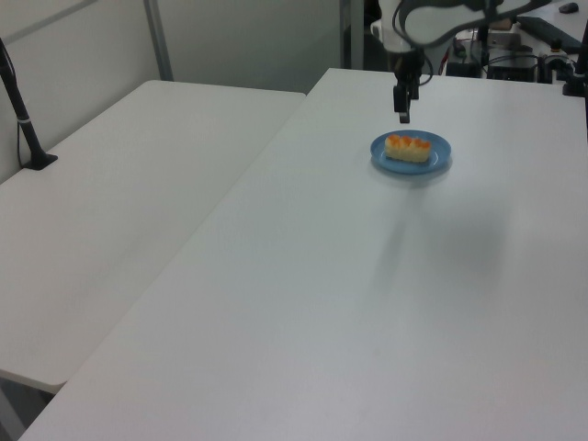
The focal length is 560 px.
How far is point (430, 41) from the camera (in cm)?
97.6
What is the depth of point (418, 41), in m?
0.985
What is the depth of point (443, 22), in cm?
94.2
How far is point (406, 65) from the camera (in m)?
1.140
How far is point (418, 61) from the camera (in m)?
1.141
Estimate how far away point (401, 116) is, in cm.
120.9
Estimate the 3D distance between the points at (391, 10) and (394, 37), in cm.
5.4
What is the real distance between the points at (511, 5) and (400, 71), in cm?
29.3
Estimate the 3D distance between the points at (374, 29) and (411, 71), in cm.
12.0
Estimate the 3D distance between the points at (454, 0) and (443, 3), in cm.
1.8
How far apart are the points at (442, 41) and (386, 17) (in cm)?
15.5
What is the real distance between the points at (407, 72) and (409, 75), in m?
0.022
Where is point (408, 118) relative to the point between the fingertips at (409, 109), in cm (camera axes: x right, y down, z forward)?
-1.1, 2.8, -4.2
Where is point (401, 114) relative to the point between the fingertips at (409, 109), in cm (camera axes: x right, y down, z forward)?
-2.6, 2.0, -5.2
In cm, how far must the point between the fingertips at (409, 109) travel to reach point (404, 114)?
6.4
